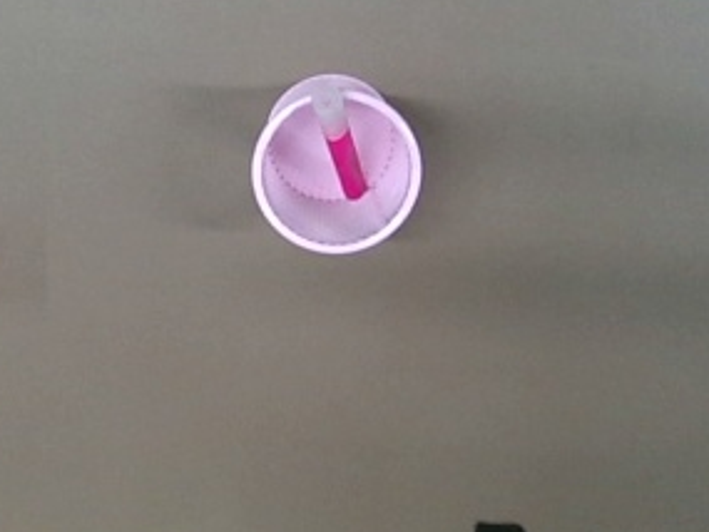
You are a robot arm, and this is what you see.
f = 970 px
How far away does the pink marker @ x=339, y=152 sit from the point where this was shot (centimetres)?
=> 54.1 centimetres
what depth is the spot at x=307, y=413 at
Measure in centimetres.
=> 66.5 centimetres
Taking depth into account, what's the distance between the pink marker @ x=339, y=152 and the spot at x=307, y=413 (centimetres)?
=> 20.7 centimetres
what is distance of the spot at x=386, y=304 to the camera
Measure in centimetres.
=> 64.3 centimetres
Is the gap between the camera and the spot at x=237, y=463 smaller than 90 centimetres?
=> yes
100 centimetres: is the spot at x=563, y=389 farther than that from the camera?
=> no
